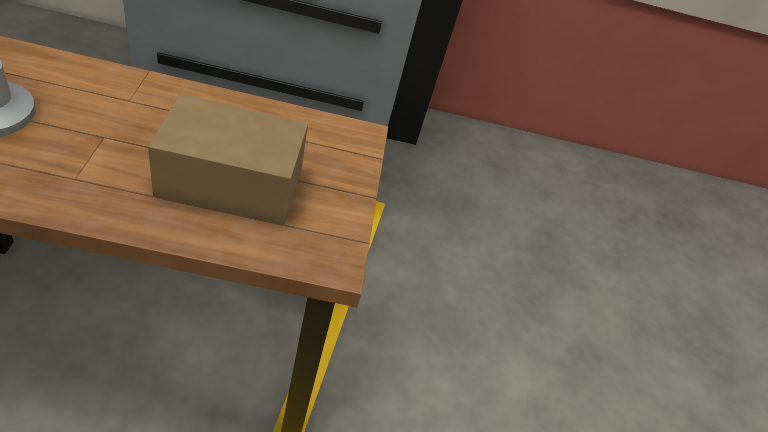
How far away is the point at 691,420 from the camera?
2144mm

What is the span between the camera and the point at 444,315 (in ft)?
7.318

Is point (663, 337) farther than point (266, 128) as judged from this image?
Yes

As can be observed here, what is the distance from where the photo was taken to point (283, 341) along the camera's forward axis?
2.020 meters

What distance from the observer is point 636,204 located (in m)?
2.914

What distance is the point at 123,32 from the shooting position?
2993mm

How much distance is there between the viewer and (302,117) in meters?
1.528

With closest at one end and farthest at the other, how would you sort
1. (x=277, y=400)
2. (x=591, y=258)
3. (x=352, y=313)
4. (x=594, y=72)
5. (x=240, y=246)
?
(x=240, y=246)
(x=277, y=400)
(x=352, y=313)
(x=591, y=258)
(x=594, y=72)

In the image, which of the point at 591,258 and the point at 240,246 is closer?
the point at 240,246

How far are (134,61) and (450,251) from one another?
137.0 centimetres

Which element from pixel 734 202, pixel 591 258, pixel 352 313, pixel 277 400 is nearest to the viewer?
pixel 277 400

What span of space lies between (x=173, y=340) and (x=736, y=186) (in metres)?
2.908

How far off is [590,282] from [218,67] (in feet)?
5.537

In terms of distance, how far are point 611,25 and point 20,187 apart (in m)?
2.420

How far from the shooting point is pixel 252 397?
1867 mm

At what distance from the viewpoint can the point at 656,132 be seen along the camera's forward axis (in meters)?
3.058

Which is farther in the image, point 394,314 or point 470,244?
point 470,244

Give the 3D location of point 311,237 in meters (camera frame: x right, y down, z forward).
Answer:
(-0.153, 0.045, 1.267)

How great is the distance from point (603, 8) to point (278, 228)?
80.00 inches

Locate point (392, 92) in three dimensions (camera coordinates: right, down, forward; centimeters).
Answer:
(2.8, -41.4, 200.5)

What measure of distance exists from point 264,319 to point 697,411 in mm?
1595

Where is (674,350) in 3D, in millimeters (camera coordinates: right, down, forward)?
(1138, 527, 2346)

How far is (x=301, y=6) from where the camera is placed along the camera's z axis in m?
1.801
